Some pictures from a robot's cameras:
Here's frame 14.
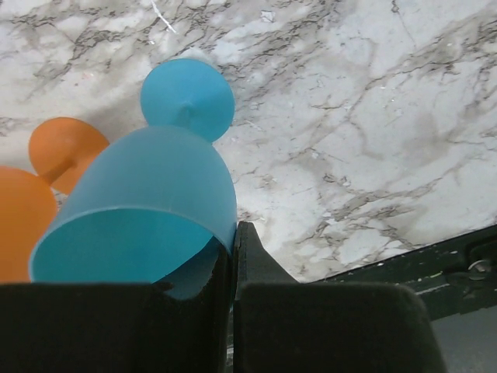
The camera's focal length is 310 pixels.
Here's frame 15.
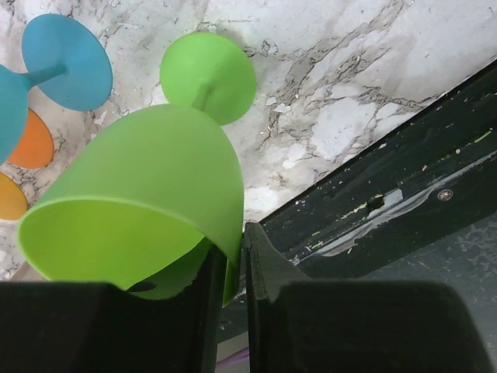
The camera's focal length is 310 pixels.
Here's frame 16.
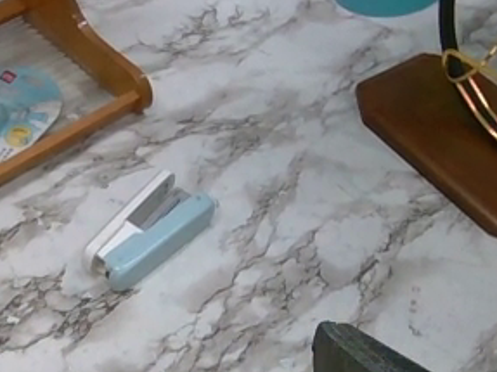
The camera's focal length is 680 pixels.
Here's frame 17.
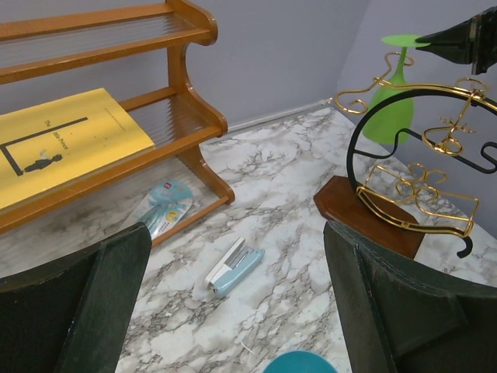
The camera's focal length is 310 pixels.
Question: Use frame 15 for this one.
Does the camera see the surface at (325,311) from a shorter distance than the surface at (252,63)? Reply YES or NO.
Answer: YES

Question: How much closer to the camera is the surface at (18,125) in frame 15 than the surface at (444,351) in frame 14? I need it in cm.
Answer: 25.2 centimeters

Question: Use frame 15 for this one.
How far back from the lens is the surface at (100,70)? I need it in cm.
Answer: About 24.4 centimeters

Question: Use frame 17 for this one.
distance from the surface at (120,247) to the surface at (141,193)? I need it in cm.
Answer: About 47.6 centimeters

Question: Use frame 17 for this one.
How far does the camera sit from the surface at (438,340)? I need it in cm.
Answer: About 6.1 centimeters

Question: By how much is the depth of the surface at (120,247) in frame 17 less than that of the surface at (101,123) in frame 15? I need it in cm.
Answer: 15.9 centimeters

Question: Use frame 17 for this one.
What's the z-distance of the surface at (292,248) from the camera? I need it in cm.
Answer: About 54.3 centimeters

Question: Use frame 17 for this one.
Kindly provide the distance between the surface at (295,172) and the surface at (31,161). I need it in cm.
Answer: About 47.6 centimeters

